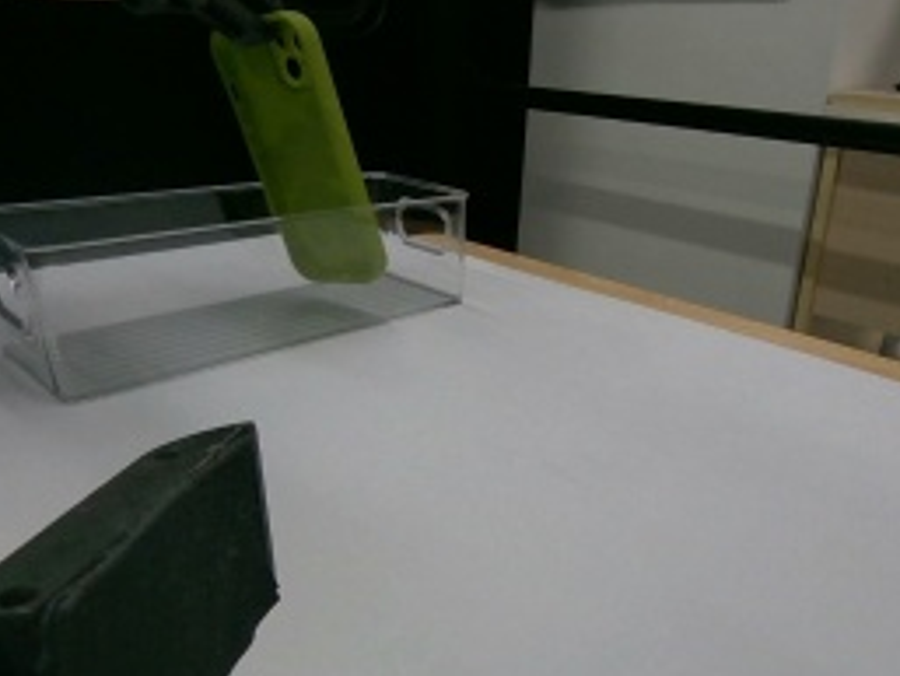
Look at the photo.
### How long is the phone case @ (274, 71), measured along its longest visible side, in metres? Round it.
0.14 metres

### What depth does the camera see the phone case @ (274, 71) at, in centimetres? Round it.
42 centimetres

